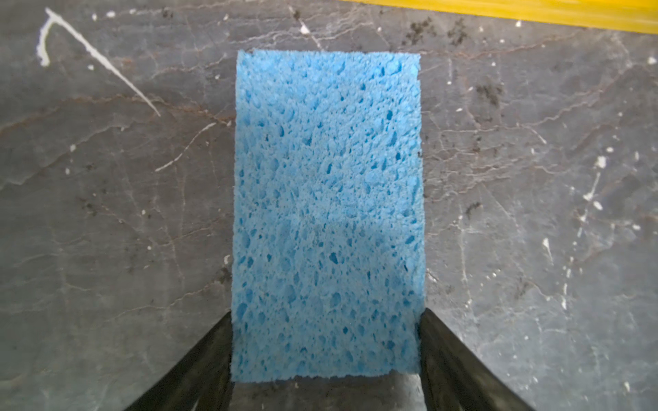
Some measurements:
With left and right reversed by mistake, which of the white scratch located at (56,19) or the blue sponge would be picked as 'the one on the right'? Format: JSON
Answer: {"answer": "the white scratch"}
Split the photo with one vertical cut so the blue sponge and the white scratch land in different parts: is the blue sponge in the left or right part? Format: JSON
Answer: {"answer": "right"}
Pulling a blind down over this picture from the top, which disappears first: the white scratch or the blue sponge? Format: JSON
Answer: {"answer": "the white scratch"}
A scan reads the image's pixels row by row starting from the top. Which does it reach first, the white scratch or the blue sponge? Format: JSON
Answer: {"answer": "the white scratch"}
